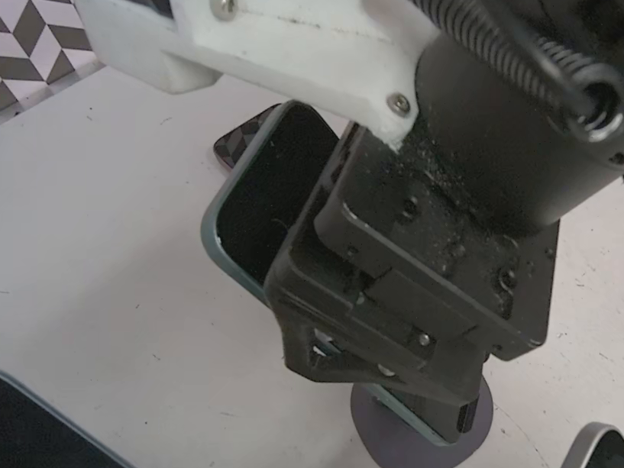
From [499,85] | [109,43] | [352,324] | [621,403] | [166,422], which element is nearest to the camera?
[499,85]

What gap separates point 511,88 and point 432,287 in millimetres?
45

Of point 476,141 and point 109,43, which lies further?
point 109,43

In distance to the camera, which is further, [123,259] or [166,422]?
[123,259]

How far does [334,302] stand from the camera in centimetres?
12.6

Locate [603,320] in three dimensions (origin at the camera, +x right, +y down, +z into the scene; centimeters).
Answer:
(19.7, 5.4, 30.8)

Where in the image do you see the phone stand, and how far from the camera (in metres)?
(397,461), 0.284 metres

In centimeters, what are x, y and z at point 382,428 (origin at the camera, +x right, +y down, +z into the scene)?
(4.2, 10.9, 29.6)

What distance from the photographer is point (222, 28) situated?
14.1 centimetres

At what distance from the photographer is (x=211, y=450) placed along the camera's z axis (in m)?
0.309

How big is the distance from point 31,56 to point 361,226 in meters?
0.473

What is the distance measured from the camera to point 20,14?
19.37 inches

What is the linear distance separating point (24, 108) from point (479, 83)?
18.84 inches

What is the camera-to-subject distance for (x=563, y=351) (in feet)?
0.988

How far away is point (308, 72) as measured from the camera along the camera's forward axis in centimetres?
12.9

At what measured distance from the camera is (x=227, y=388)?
32.9 centimetres

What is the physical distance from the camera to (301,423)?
30.8 cm

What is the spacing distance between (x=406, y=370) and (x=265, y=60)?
0.082m
